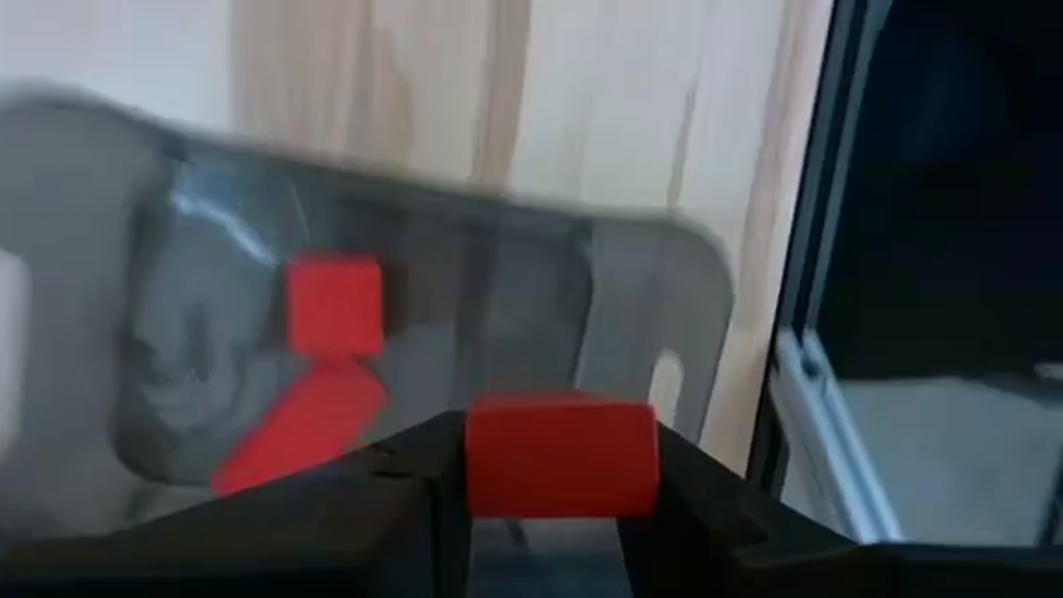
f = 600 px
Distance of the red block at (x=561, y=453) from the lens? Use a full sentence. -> In this image, the depth of the red block at (x=561, y=453) is roughly 8.3 centimetres.
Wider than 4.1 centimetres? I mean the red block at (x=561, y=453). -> No
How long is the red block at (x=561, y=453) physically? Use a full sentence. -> The span of the red block at (x=561, y=453) along its longest direction is 2.7 centimetres.
